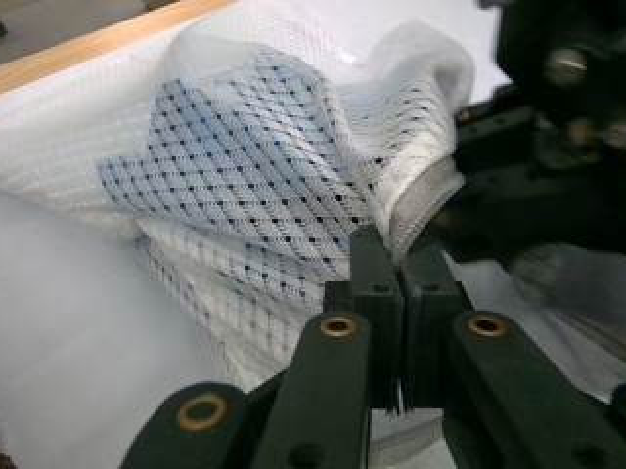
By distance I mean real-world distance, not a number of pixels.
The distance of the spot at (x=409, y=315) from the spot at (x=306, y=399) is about 32 millimetres.
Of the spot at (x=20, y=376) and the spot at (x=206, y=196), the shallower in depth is the spot at (x=206, y=196).
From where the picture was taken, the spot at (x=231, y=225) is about 160 millimetres away.
